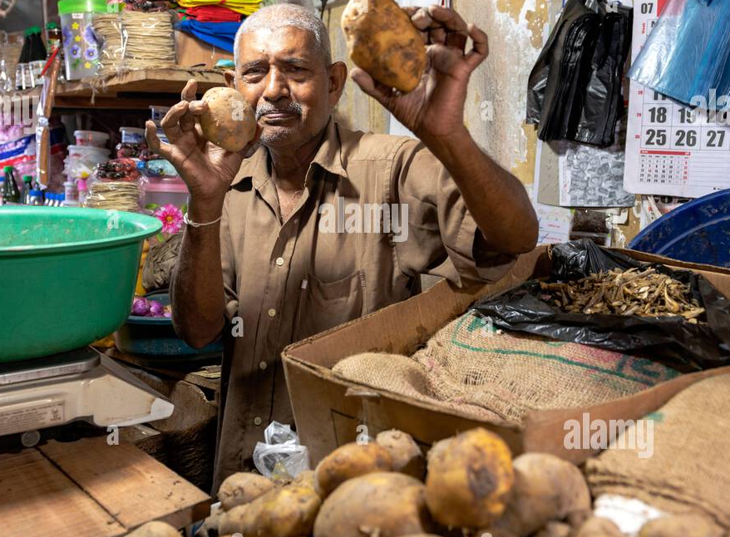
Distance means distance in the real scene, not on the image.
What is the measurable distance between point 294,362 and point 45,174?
11.7 ft

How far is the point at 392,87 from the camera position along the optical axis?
146 cm

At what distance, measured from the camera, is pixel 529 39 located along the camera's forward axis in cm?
300

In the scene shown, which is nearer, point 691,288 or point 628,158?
point 691,288

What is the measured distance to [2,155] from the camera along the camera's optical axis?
496 cm

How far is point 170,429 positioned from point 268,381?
0.81 metres

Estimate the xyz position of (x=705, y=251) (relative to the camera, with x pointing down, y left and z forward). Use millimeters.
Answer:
(-53, -1059, 2211)

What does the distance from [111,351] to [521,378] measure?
259 cm

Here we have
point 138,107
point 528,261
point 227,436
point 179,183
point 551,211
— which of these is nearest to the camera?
point 528,261

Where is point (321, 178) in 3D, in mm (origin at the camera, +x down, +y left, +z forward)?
(-300, 145, 2353)

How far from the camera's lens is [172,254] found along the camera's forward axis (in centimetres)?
304

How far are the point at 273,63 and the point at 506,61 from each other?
1.31m

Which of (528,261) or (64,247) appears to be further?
(528,261)

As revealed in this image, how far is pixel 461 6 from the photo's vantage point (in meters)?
3.31

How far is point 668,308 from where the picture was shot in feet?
5.43

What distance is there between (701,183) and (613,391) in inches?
53.9

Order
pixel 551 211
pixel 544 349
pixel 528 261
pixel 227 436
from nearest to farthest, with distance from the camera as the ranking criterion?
pixel 544 349
pixel 528 261
pixel 227 436
pixel 551 211

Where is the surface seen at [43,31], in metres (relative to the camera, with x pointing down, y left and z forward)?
(-1.79, 2.42, 5.31)

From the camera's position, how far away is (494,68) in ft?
10.4

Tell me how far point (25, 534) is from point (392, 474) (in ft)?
2.08

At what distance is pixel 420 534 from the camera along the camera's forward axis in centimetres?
97

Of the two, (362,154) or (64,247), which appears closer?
(64,247)

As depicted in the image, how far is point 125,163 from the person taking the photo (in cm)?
395
